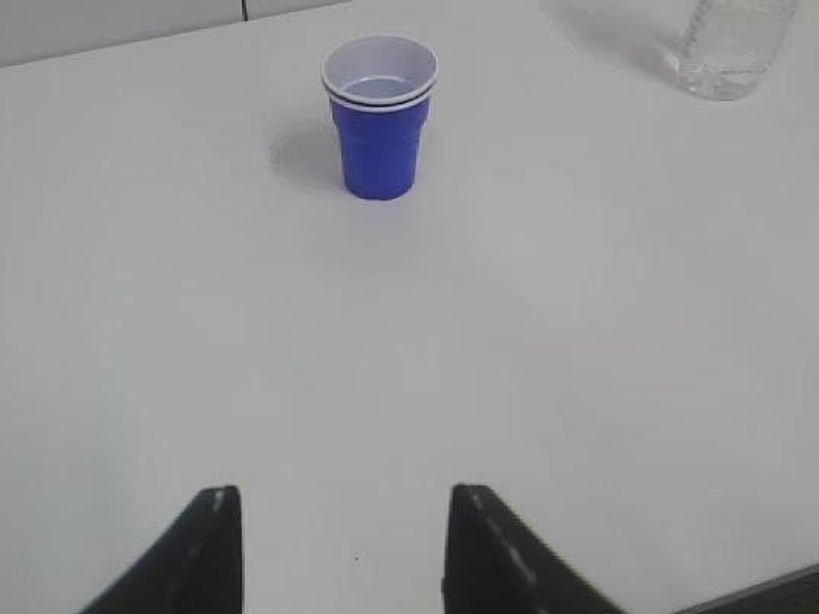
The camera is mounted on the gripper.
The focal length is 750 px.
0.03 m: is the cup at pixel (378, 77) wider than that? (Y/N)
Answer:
Y
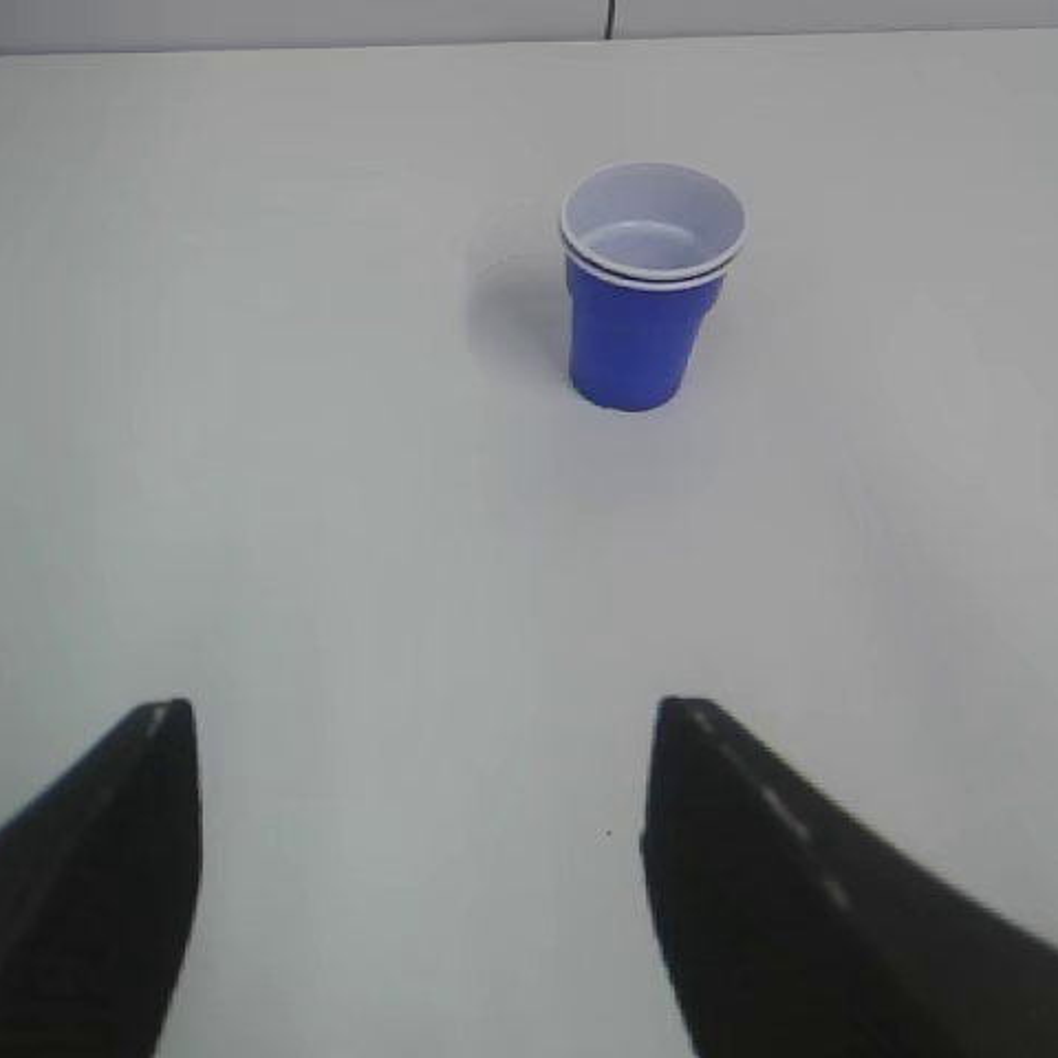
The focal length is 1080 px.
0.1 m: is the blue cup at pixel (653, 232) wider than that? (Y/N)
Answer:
N
